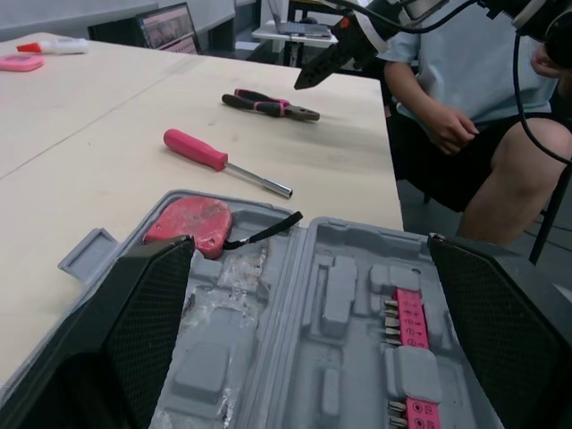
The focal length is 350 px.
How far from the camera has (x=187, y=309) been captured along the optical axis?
0.746 ft

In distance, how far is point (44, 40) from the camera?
805 millimetres

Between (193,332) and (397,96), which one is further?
(397,96)

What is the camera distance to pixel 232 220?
1.003ft

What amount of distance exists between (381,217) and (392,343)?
0.511ft

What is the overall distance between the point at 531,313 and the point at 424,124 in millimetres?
880

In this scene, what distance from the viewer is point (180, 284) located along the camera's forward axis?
0.09 m

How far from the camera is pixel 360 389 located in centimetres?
19.1

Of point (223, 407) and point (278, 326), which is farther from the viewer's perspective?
point (278, 326)

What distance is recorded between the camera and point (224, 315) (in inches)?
8.91

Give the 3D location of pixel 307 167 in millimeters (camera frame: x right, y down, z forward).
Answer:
(29, -55, 414)

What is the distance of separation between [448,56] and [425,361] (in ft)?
2.77

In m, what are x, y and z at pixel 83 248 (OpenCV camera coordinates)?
(-0.136, 0.024, 0.238)

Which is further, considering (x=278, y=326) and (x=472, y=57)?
(x=472, y=57)

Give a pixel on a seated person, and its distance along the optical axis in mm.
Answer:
[456, 89], 839 mm

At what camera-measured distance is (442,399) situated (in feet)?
0.62

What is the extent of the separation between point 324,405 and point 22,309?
20.2 cm

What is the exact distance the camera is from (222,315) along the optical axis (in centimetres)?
22.6
